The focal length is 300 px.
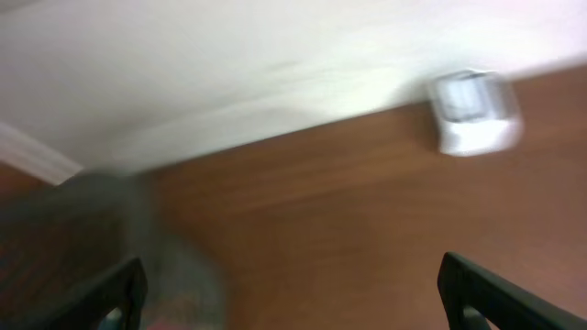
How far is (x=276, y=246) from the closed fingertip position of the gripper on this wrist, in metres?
0.436

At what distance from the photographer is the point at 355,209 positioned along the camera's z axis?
0.519 metres

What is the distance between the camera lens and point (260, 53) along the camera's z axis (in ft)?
1.523

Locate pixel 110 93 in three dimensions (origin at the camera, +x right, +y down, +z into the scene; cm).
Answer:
(-30.3, -12.0, 48.6)

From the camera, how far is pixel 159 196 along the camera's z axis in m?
0.625

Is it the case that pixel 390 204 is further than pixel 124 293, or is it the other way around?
pixel 390 204

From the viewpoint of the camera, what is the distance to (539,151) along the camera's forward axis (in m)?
0.499

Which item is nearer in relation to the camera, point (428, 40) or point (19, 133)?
point (428, 40)

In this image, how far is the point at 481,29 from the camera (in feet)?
1.574

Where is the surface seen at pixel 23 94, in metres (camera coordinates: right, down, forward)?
(-0.427, -0.112, 0.464)

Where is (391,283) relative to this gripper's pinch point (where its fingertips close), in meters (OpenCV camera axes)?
(0.147, 0.145, 0.353)

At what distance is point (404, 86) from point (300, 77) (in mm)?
208

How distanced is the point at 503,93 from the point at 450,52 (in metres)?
0.154

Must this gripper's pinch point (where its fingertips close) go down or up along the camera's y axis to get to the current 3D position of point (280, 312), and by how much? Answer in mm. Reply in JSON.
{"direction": "down", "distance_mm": 195}

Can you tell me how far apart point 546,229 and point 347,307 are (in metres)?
0.319

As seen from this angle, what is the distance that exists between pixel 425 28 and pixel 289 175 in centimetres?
33.9

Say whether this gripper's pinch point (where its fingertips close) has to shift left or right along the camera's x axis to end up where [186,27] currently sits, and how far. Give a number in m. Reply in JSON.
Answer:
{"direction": "left", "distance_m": 0.149}

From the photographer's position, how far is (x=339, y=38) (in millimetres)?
459

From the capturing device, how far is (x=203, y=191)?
609 millimetres

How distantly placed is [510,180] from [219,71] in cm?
50.9

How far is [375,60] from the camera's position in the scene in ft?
1.660

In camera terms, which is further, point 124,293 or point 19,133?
point 19,133

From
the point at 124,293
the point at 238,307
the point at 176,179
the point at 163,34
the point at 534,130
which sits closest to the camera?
the point at 124,293

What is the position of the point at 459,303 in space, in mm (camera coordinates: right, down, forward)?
(47, 39, 84)

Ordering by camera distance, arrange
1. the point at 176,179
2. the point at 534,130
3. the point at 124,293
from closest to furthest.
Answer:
the point at 124,293 → the point at 534,130 → the point at 176,179

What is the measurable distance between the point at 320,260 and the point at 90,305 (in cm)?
44.5

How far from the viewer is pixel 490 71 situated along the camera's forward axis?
564 mm
